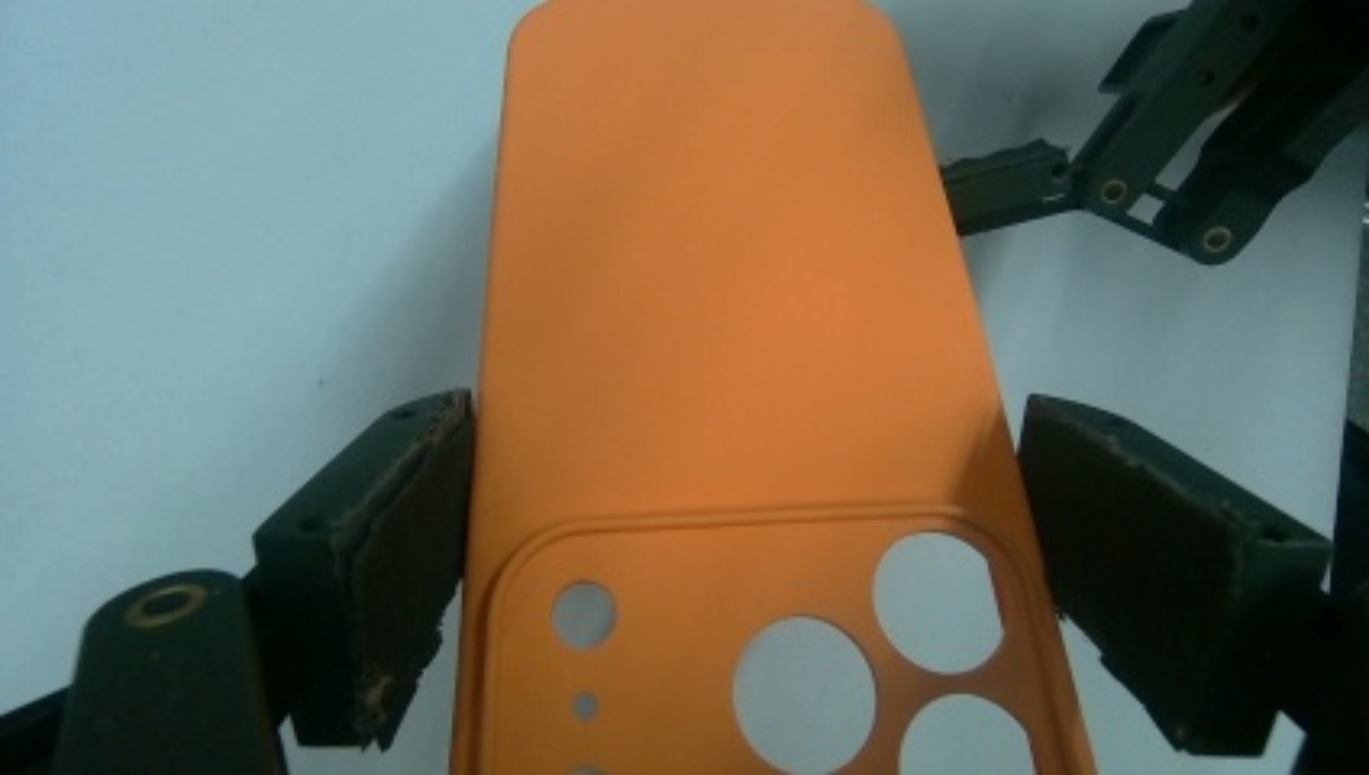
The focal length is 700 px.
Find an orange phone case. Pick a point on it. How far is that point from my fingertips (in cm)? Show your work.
Where the fingertips would meet: at (744, 434), depth ≈ 11.4 cm
Orange phone case: at (744, 427), depth ≈ 8.9 cm
Forward = object depth − fingertip depth = 8.9 − 11.4 = -2.5 cm
Right of the fingertips ≈ -0.2 cm
Down from the fingertips ≈ -0.2 cm
Total distance = √(forward² + right² + down²) = √((-2.5)² + (-0.2)² + (-0.2)²) = 2.5 cm
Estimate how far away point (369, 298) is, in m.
0.186
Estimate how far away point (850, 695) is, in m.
0.163
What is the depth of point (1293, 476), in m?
0.194
